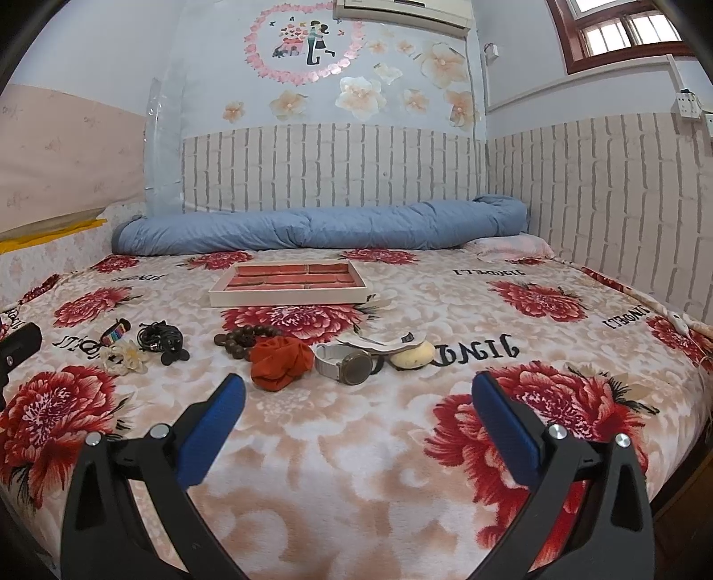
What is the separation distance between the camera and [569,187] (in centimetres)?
82.5

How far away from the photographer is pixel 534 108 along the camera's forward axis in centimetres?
90.7

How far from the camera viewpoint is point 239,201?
137.2 centimetres

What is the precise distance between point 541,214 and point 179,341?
139.2cm

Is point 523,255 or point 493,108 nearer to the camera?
point 523,255

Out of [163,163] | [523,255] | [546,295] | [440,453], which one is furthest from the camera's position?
[163,163]

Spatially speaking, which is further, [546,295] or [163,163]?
[163,163]

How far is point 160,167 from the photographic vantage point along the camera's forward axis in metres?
1.197

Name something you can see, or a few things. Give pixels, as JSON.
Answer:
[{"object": "window", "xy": [624, 31]}]

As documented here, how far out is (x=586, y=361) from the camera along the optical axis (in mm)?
305

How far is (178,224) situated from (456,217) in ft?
3.995

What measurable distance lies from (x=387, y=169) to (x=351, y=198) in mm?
263

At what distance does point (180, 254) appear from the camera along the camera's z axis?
99.6cm

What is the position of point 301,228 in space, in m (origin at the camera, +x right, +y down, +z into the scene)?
(-0.220, -0.253, 1.052)

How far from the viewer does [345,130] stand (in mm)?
1314

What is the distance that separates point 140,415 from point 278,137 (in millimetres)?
1467

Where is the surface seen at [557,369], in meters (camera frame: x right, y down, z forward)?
(0.284, 0.108, 0.304)

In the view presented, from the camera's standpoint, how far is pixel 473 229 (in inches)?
42.01
